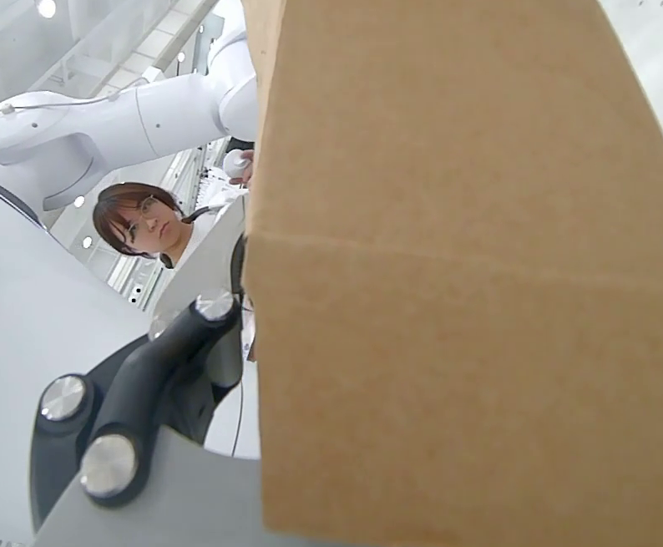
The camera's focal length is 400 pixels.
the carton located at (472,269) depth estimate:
6.0 cm.
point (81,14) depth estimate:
414.6 cm.
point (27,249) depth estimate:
31.7 cm.
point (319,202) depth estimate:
6.0 cm.
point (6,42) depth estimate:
338.7 cm.
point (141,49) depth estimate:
521.9 cm.
